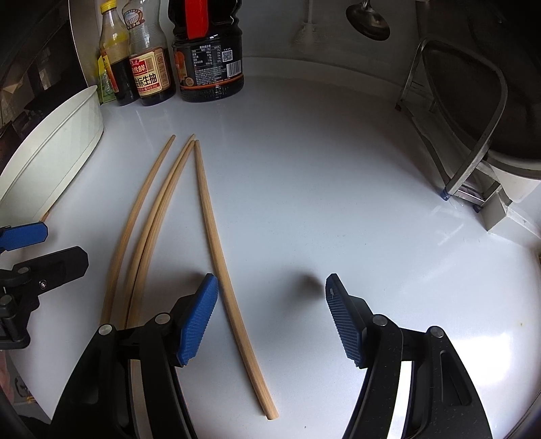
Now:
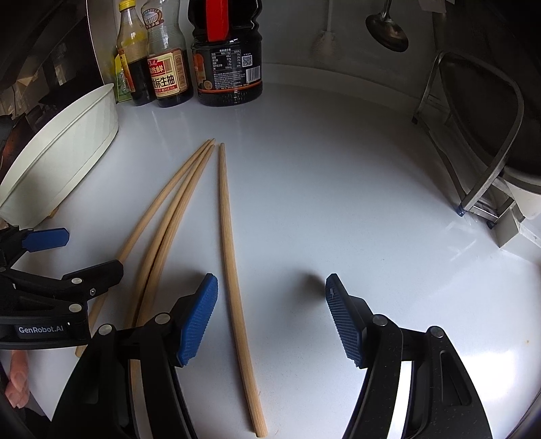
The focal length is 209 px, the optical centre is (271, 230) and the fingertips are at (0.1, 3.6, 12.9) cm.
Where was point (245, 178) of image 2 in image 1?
[229, 174]
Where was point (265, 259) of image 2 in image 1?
[255, 257]
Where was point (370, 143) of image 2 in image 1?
[352, 131]
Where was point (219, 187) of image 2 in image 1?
[199, 184]
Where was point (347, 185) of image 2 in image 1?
[331, 176]
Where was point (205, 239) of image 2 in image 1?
[190, 238]
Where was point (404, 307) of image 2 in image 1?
[392, 294]
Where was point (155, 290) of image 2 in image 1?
[142, 291]
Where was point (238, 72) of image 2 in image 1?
[219, 67]
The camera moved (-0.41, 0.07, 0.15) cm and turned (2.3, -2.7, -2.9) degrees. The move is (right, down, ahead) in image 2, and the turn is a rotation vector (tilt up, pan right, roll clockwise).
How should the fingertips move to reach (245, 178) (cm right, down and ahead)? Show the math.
In image 1: (229, 174)
Lens distortion: small
Corrected for the turn = (229, 174) rotated by (-2.3, 2.7, 2.9) degrees = (242, 182)
Shift in y = 182 - 178 = 4 px, too small to triangulate
Depth by eye ≈ 17.4 cm
Right of the camera ≈ -2.3 cm
Down from the camera ≈ -4.4 cm
Offset = (right, down, depth) - fingertips = (-2.3, -4.4, 17.4) - (0.1, 3.6, 12.9) = (-2.4, -8.0, 4.5) cm
Is that point where the fingertips would close? no
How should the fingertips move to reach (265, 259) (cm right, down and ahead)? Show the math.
In image 1: (255, 257)
Lens distortion: small
Corrected for the turn = (255, 257) rotated by (-2.3, 2.7, 2.9) degrees = (263, 265)
Shift in y = 265 - 259 = 6 px, too small to triangulate
Depth by eye ≈ 13.4 cm
Right of the camera = (x - centre x) * depth / focal length = (265 - 271) * 13.4 / 209 = -0.4 cm
Down from the camera = (y - centre y) * depth / focal length = (259 - 230) * 13.4 / 209 = 1.9 cm
Offset = (right, down, depth) - fingertips = (-0.4, 1.9, 13.4) - (0.1, 3.6, 12.9) = (-0.5, -1.7, 0.5) cm
Is that point where the fingertips would close? maybe
